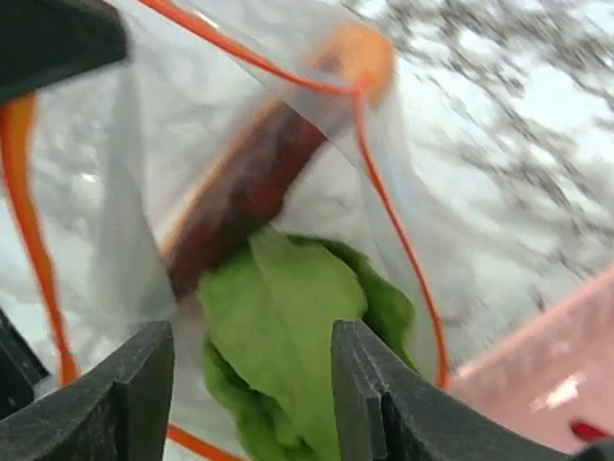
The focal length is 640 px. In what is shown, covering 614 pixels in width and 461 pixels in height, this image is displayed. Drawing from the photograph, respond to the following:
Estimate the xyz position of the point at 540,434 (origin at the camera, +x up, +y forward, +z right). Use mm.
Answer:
(-107, 330, 122)

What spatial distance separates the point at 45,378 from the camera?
432 mm

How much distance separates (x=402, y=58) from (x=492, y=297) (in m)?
0.186

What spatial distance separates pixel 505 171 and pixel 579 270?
0.077m

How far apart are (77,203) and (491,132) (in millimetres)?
309

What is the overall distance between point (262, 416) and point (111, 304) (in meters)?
0.253

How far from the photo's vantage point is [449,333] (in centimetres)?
36.8

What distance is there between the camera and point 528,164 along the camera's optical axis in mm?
396

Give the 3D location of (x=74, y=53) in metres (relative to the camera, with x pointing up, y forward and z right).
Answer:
(0.049, 0.174, -0.064)

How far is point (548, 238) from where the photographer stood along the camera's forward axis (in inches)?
14.72

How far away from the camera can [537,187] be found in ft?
1.275

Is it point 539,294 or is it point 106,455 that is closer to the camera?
point 106,455

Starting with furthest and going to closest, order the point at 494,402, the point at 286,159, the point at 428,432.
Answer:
the point at 494,402
the point at 286,159
the point at 428,432

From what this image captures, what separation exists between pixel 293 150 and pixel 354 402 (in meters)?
0.152

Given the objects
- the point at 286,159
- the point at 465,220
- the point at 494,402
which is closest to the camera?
the point at 286,159

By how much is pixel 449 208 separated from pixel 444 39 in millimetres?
131

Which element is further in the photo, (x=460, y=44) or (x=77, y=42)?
(x=460, y=44)

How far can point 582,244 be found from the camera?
36.7cm

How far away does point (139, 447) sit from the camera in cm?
10.1

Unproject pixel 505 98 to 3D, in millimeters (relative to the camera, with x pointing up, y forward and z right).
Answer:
(85, 419, 129)

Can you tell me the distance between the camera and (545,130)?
1.318 feet

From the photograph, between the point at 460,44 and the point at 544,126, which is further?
the point at 460,44

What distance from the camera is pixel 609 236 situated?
0.364 m
